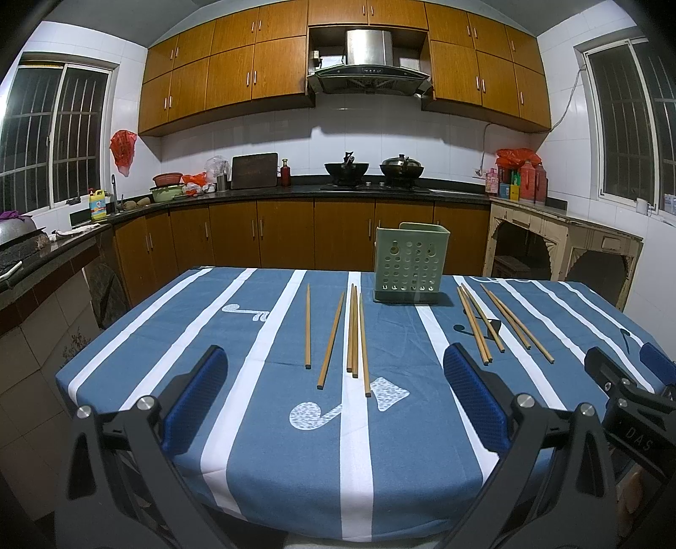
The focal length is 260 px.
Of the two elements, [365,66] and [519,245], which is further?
[519,245]

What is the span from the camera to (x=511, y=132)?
5.585 ft

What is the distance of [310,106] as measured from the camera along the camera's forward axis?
1779 mm

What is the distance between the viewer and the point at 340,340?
374 millimetres

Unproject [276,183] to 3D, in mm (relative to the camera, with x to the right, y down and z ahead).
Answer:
(-498, -763, 2011)

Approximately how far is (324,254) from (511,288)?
1.263 meters

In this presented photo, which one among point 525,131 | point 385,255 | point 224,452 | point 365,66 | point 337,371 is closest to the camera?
point 224,452

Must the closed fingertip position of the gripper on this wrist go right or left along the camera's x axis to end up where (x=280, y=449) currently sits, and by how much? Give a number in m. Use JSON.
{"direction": "left", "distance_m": 0.053}

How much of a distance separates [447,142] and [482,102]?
50.9 cm

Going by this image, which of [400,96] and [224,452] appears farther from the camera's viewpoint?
[400,96]

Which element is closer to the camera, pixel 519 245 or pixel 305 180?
pixel 519 245

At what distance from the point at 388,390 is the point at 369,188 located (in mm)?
1523

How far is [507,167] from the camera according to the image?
67.34 inches

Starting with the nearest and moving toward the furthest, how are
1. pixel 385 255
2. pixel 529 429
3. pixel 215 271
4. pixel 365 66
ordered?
pixel 529 429
pixel 385 255
pixel 215 271
pixel 365 66

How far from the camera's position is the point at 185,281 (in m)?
0.560

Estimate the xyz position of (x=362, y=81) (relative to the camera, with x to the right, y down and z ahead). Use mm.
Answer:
(180, -1395, 1477)

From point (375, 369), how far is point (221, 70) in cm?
223.3

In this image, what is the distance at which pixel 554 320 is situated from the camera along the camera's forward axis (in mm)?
388

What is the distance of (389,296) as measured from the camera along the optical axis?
48.3 centimetres

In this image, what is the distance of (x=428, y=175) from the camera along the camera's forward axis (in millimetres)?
1944

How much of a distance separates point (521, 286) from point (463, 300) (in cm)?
23.3

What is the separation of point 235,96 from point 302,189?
0.938 metres

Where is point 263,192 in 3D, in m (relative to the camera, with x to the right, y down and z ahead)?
(-0.507, -0.568, 1.661)

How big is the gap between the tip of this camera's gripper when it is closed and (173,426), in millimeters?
88

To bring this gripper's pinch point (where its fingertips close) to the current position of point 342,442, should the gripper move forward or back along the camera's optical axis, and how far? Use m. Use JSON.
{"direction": "forward", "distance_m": 0.081}

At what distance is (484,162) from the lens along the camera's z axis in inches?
72.65

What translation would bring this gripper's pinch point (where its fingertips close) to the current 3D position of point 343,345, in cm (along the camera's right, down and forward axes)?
(0.9, 6.5, 23.0)
